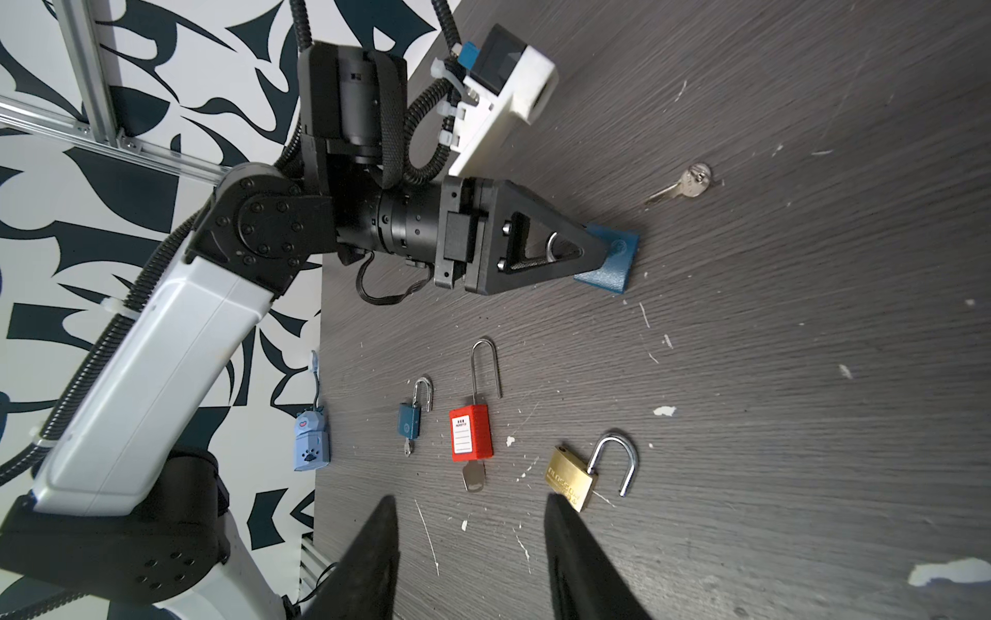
Suppose the image is rotated 180 degrees. Which of the small silver key at (697, 177) or the brass padlock at (573, 479) would end up nearer the bottom edge? the small silver key
If the picture were mirrored top-to-bottom, would the red padlock at (469, 418) then sit nearer the bottom edge than the small silver key at (697, 177)? no
If the wrist turned the camera toward the small silver key at (697, 177), would it be turning left or right? right
If a ripple spread out evenly in all directions from the camera, which object would it pass second, the red padlock at (469, 418) or the small silver key at (697, 177)? the red padlock
If the red padlock at (469, 418) stays put and the small silver key at (697, 177) is nudged sideways toward it, is the small silver key at (697, 177) nudged left or right? left
Would a stick that only spans the distance from the camera to the red padlock at (469, 418) be long enough to touch the small silver key at (697, 177) from the camera? yes
